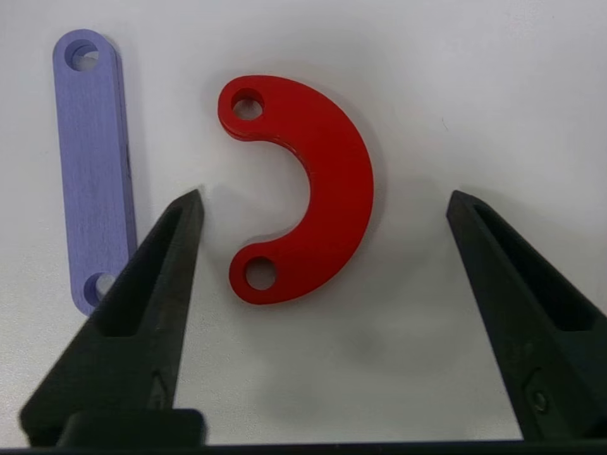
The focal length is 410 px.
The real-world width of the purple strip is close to 0.019 m.
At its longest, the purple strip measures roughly 0.074 m.
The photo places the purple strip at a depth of 0.119 m.
